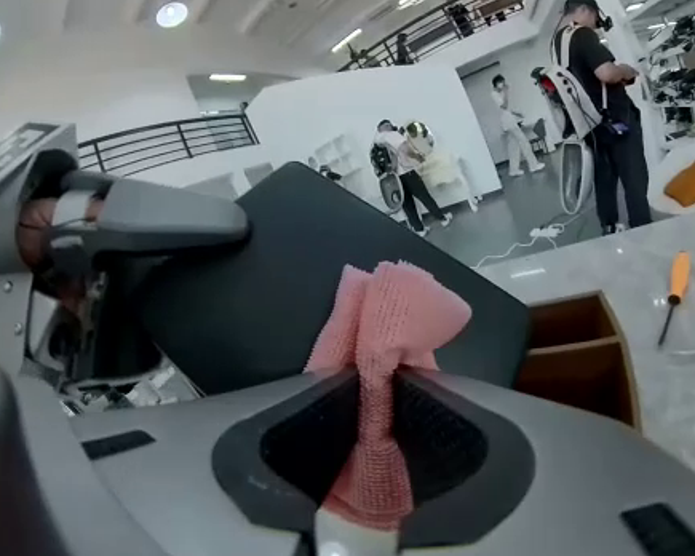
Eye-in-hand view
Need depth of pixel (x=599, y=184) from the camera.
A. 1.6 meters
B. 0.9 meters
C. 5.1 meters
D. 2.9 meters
B
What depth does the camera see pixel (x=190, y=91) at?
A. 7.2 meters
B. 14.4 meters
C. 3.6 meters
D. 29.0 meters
C
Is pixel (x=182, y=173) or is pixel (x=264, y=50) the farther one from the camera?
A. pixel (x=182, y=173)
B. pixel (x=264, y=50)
B
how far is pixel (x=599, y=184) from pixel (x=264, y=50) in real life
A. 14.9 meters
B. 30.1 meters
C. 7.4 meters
C
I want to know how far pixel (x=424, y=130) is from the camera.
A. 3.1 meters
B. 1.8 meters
A
